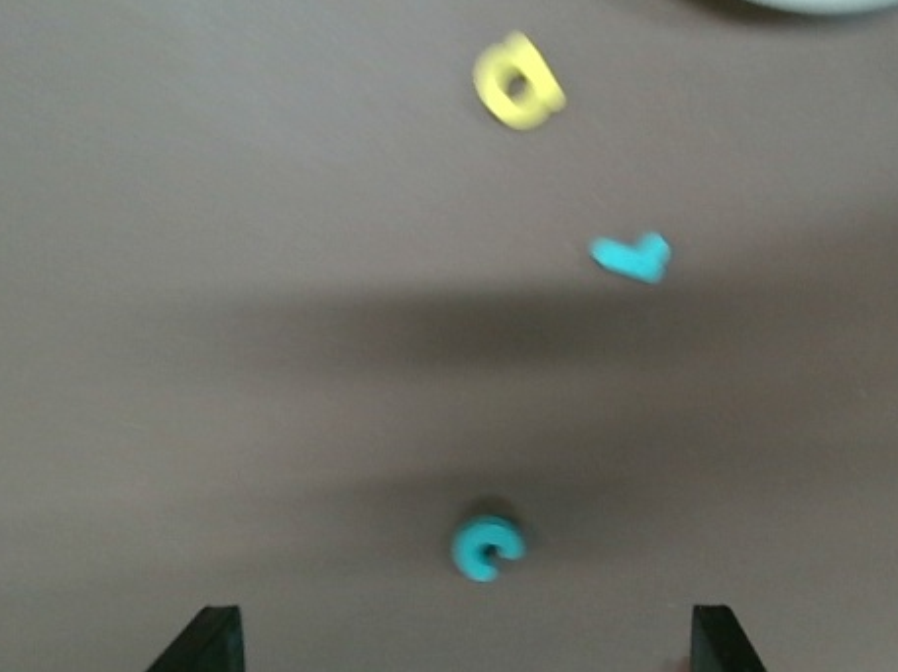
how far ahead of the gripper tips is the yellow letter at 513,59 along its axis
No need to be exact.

12 centimetres

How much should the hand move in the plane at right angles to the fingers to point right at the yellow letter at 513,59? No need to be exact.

right 1 centimetre, up 15 centimetres

